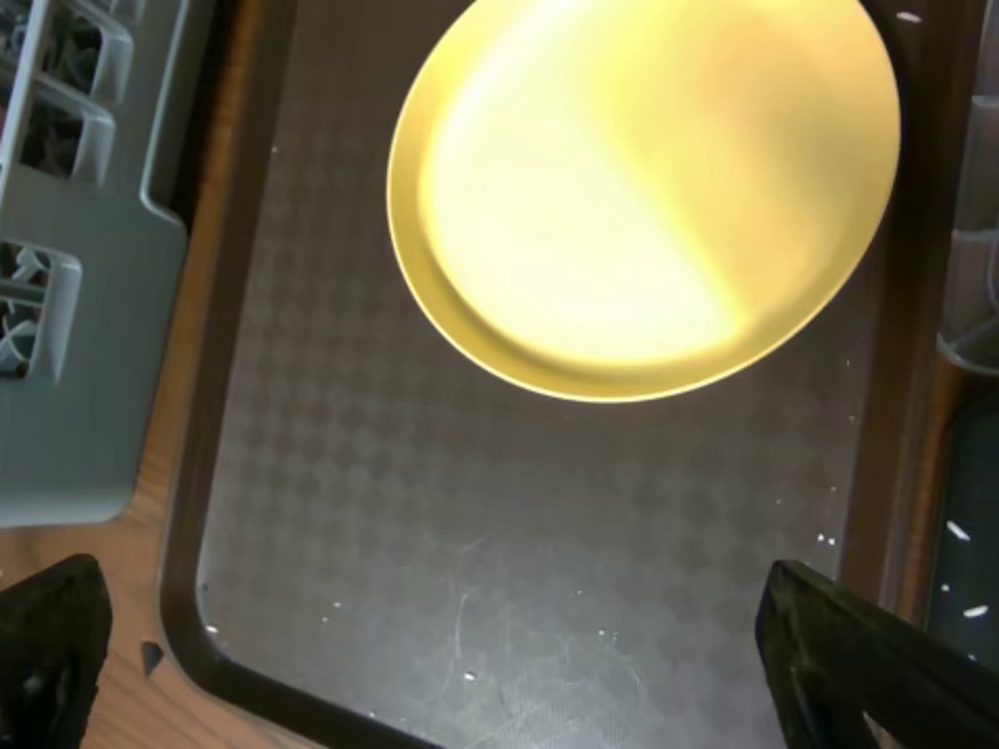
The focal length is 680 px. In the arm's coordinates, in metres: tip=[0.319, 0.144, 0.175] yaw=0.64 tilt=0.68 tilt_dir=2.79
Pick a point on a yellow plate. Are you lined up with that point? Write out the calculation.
Yellow plate: at (646, 155)
Going straight down, the gripper lands at: (619, 515)
Offset right in the image ≈ 0.016 m
Offset up in the image ≈ 0.140 m
Image right, in the arm's axes = (cos(yaw), sin(yaw)) = (cos(0.64), sin(0.64)) = (0.802, 0.597)
Image up, in the arm's axes = (-sin(yaw), cos(yaw)) = (-0.597, 0.802)
Move = offset right × image right + offset up × image up = 0.016 × (0.802, 0.597) + 0.140 × (-0.597, 0.802) = (-0.071, 0.122) m
Goal = tip + move = (0.319, 0.144) + (-0.071, 0.122) = (0.248, 0.266) m
Distance to move = √((-0.071)² + 0.122²) = 0.141 m
Lined up (within 0.02 m)? 0.141 ≥ 0.02, so no
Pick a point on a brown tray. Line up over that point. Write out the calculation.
Brown tray: at (469, 552)
Going straight down, the gripper lands at: (619, 515)
Offset right in the image ≈ -0.062 m
Offset up in the image ≈ -0.018 m
Image right, in the arm's axes = (cos(yaw), sin(yaw)) = (cos(0.64), sin(0.64)) = (0.802, 0.597)
Image up, in the arm's axes = (-sin(yaw), cos(yaw)) = (-0.597, 0.802)
Move = offset right × image right + offset up × image up = -0.062 × (0.802, 0.597) + (-0.018) × (-0.597, 0.802) = (-0.039, -0.051) m
Goal = tip + move = (0.319, 0.144) + (-0.039, -0.051) = (0.280, 0.093) m
Distance to move = √((-0.039)² + (-0.051)²) = 0.064 m
Lined up already (within 0.02 m)? 0.064 ≥ 0.02, so no
